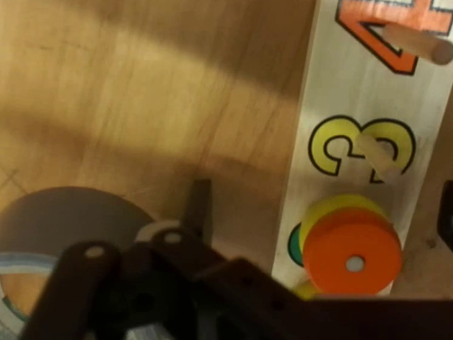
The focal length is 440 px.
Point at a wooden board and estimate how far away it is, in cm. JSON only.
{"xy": [369, 90], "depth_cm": 16.6}
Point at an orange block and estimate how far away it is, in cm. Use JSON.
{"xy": [352, 251], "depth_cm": 16.4}
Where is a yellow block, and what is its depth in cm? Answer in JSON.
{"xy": [340, 202], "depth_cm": 17.3}
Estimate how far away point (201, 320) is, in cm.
9.7
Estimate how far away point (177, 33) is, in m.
0.167
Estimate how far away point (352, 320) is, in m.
0.088
